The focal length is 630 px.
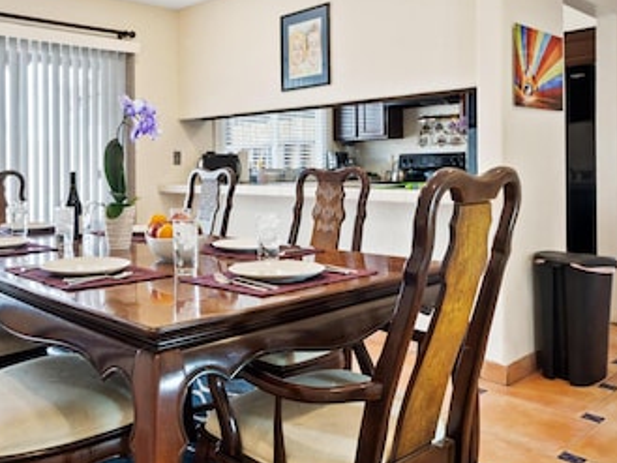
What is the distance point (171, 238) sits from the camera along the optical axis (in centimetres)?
191

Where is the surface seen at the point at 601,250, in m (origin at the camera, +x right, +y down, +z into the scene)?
(1.93, 0.12, 4.72)

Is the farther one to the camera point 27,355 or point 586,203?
point 586,203

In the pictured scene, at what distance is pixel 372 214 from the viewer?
163 inches

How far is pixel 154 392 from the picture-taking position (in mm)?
1154

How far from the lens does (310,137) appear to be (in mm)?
5243

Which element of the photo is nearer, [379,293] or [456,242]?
[456,242]

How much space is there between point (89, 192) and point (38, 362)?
125 inches

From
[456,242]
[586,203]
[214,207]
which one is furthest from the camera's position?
[586,203]

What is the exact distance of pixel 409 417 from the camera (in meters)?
1.32

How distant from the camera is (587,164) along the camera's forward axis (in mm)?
4835

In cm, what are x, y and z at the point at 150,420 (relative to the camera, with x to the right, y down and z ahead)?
(-30, 36, 116)

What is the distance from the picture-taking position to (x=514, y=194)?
1.40 metres

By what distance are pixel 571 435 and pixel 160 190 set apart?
3.50 meters

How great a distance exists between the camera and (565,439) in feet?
9.00

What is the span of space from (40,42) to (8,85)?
1.36 feet

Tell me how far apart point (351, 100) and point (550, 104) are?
1.13 m

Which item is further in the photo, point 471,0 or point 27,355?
point 471,0

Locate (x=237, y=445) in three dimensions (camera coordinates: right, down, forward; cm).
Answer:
(-17, 48, 142)

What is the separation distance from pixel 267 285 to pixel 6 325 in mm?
674

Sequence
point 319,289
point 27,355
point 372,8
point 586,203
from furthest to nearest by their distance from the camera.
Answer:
point 586,203, point 372,8, point 27,355, point 319,289

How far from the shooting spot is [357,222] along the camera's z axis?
274 cm

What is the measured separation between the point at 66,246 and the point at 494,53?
89.7 inches
